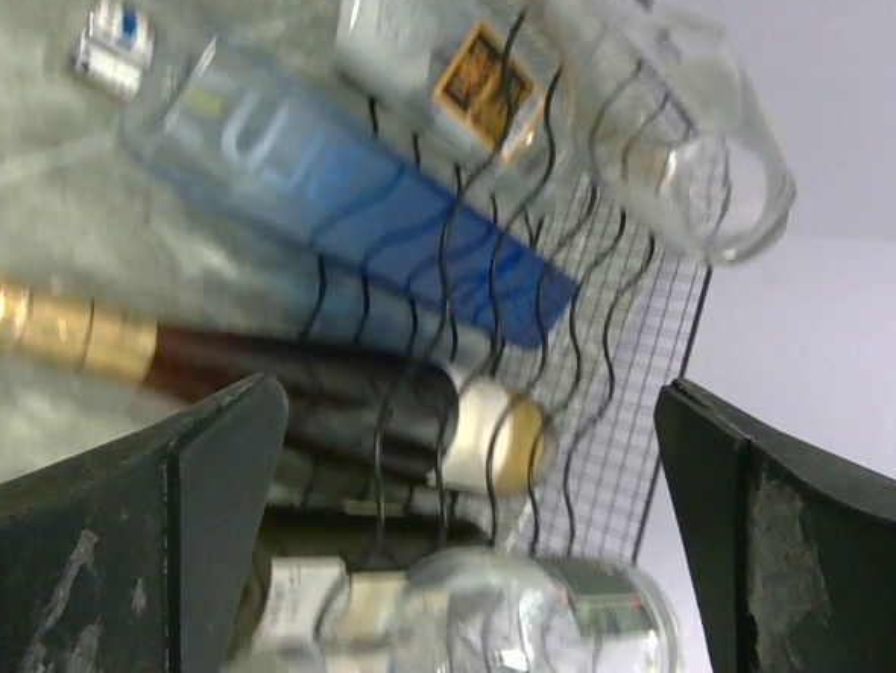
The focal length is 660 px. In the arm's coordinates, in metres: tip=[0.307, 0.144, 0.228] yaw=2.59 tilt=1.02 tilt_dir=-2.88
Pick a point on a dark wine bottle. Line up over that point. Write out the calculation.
Dark wine bottle: pixel (100, 339)
Where the gripper would land: (113, 279)
Gap right in the image: about -0.022 m
Gap up in the image: about -0.015 m
Image right, in the arm's axes = (cos(yaw), sin(yaw)) = (cos(2.59), sin(2.59)) = (-0.852, 0.524)
Image up, in the arm's axes = (-sin(yaw), cos(yaw)) = (-0.524, -0.852)
Move = gap right * image right + gap up * image up = -0.022 * (-0.852, 0.524) + (-0.015) * (-0.524, -0.852) = (0.027, 0.001) m
Target = tip + move = (0.307, 0.144) + (0.027, 0.001) = (0.334, 0.145) m
Length of the move = sqrt(0.027^2 + 0.001^2) = 0.027 m
Lined up to begin with (within 0.02 m)? 0.027 >= 0.02, so no
